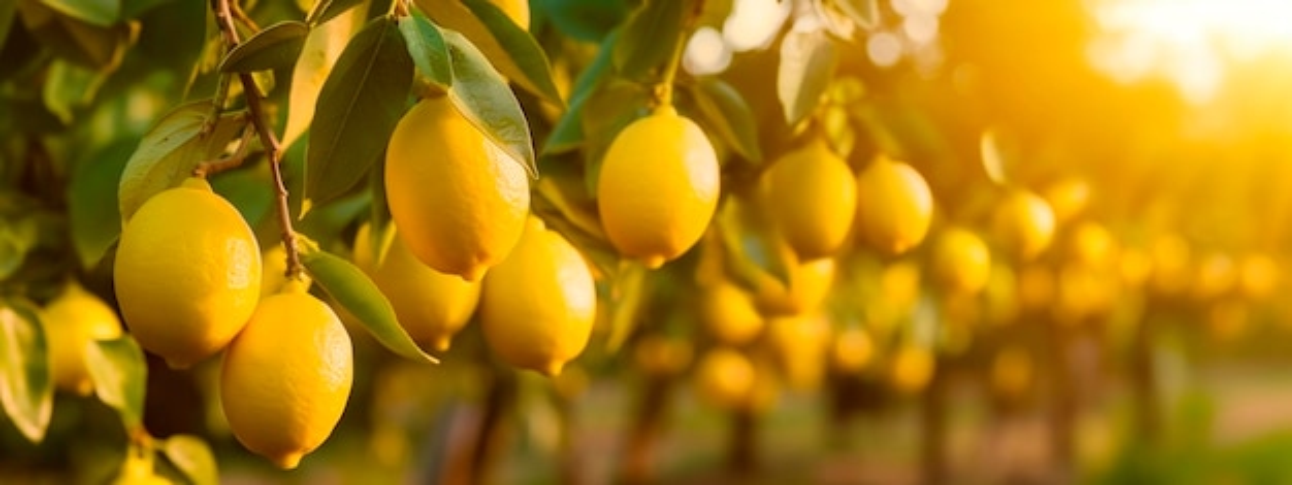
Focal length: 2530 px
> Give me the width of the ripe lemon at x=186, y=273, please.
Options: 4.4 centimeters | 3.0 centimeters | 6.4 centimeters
6.4 centimeters
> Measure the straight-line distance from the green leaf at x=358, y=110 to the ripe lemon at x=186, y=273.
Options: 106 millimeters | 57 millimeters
106 millimeters
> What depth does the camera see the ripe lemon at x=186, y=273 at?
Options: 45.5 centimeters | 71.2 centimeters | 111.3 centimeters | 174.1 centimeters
111.3 centimeters
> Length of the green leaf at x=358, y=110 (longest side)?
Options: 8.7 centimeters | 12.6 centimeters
8.7 centimeters
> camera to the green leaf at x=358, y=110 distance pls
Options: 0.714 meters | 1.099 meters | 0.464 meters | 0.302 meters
1.099 meters
